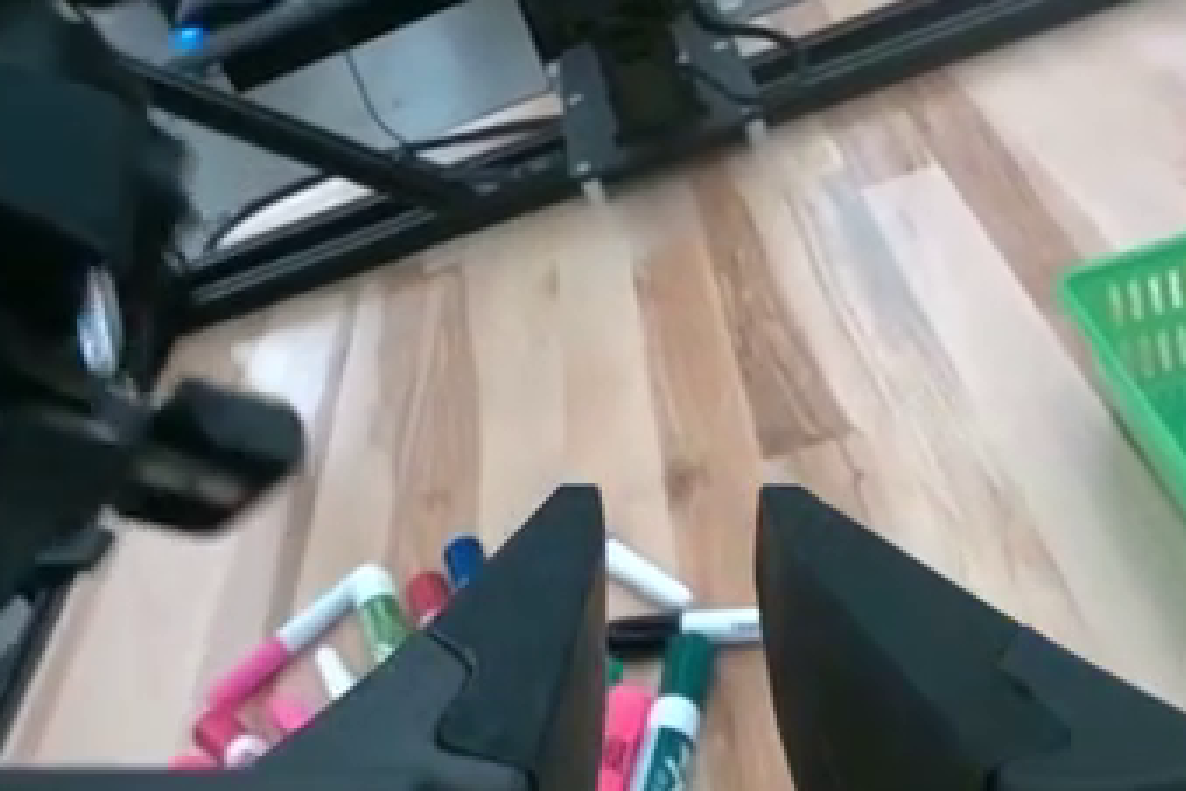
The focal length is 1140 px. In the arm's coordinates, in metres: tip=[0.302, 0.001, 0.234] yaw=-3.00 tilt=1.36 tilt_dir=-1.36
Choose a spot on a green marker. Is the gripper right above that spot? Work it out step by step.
Green marker: pixel (652, 761)
Spot straight below the gripper: below the picture
Offset right in the picture ≈ -0.058 m
Offset up in the picture ≈ 0.149 m
Picture right, in the arm's axes = (cos(yaw), sin(yaw)) = (cos(-3.00), sin(-3.00)) = (-0.990, -0.141)
Picture up, in the arm's axes = (-sin(yaw), cos(yaw)) = (0.141, -0.990)
Move = offset right * picture right + offset up * picture up = -0.058 * (-0.990, -0.141) + 0.149 * (0.141, -0.990) = (0.078, -0.139) m
New position = tip + move = (0.302, 0.001) + (0.078, -0.139) = (0.380, -0.138) m
Length of the move = sqrt(0.078^2 + (-0.139)^2) = 0.159 m
Lined up (within 0.02 m)? 0.159 >= 0.02, so no
